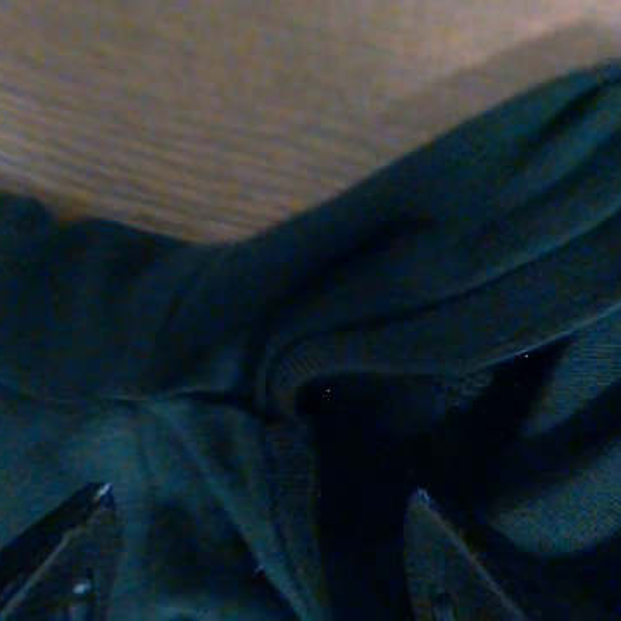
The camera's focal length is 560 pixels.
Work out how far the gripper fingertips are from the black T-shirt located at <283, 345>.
3.5 centimetres

